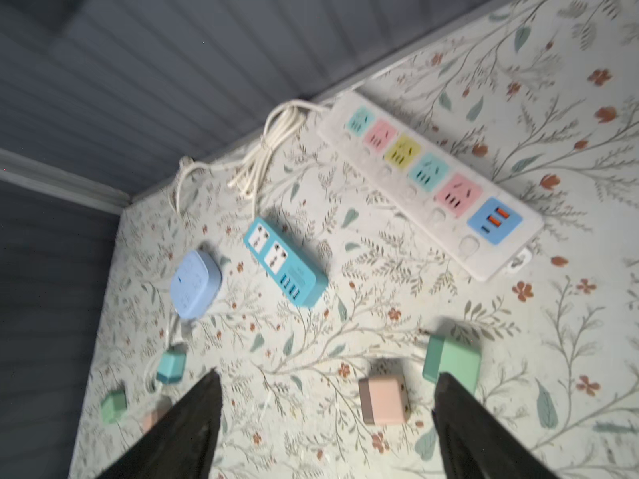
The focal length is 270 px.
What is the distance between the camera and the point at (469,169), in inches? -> 11 inches
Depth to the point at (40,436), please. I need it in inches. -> 24 inches
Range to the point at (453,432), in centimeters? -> 8 centimeters
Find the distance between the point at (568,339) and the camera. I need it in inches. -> 9 inches
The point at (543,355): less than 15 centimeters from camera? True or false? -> False
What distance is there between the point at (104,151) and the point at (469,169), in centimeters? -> 75 centimeters
